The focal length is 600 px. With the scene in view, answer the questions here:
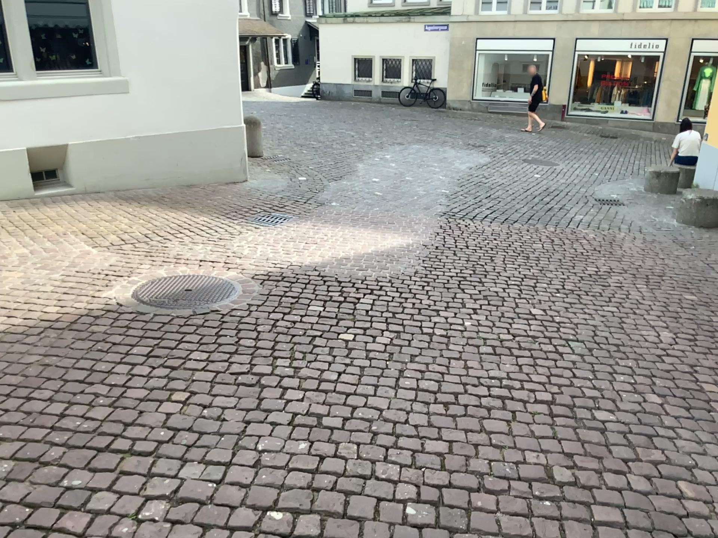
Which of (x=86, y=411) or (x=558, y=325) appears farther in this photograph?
(x=558, y=325)

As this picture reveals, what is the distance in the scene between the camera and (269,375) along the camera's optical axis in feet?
10.2

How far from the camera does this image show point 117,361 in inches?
125

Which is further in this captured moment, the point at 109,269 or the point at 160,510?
the point at 109,269

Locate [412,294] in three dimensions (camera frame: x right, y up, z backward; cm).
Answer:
(45, -19, -452)

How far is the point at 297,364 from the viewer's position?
3250 millimetres

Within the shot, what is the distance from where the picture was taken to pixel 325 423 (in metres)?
2.68

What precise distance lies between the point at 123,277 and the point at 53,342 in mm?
1220

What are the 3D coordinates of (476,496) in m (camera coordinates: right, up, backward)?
(0.46, -0.85, -2.22)

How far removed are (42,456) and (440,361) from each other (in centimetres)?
202

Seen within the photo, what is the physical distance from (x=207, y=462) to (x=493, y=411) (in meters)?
1.34

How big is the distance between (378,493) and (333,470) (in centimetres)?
21

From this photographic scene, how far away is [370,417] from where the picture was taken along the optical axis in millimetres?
2742

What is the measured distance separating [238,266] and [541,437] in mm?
3043

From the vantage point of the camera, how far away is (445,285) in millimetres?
4746

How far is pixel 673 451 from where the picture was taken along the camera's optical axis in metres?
2.60

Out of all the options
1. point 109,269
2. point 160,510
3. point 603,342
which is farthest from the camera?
point 109,269

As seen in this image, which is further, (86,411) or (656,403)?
(656,403)

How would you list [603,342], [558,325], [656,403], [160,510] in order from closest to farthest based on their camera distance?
1. [160,510]
2. [656,403]
3. [603,342]
4. [558,325]

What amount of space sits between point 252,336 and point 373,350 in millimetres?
734

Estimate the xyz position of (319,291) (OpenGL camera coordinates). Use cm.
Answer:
(-25, -17, -446)

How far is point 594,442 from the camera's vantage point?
2.61 meters

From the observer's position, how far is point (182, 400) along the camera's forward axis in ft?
9.23
